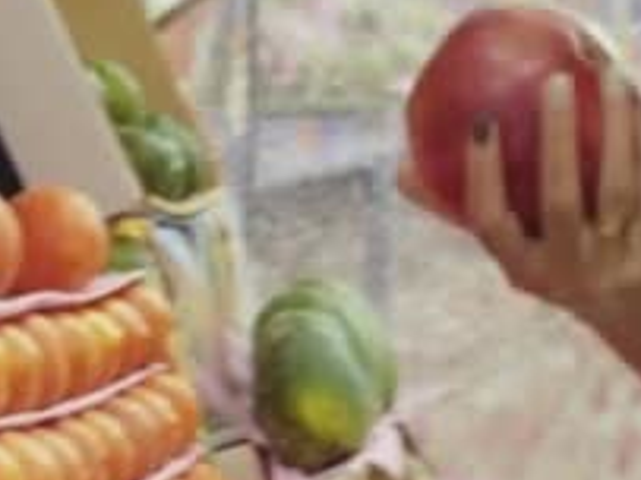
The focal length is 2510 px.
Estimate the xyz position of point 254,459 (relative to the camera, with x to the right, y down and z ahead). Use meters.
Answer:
(-0.09, 0.29, 3.28)

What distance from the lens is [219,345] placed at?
343cm

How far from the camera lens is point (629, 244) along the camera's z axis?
168 centimetres

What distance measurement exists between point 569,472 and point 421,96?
12.0 ft

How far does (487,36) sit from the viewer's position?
6.61 ft

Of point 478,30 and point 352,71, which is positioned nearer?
point 478,30

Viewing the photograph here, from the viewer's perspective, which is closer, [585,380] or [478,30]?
[478,30]

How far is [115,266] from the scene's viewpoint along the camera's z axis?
9.79ft

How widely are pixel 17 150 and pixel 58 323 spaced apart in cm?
44

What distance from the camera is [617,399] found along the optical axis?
6.13 meters

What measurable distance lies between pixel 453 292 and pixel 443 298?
0.06m

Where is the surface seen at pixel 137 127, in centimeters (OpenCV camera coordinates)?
(-24, -15, 333)

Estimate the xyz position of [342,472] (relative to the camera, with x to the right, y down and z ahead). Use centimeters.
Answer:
(3, 28, 300)

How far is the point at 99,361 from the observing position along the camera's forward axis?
2.69 metres

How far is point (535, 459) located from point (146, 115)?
216 centimetres

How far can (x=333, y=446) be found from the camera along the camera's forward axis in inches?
127

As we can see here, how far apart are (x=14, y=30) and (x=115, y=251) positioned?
0.29 m

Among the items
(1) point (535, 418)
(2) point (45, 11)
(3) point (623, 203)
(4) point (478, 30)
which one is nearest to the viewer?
(3) point (623, 203)

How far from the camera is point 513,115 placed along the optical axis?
6.36ft

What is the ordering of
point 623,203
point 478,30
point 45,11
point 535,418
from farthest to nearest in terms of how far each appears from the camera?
point 535,418 > point 45,11 > point 478,30 > point 623,203

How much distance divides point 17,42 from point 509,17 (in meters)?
1.06

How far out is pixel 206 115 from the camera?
4.16m
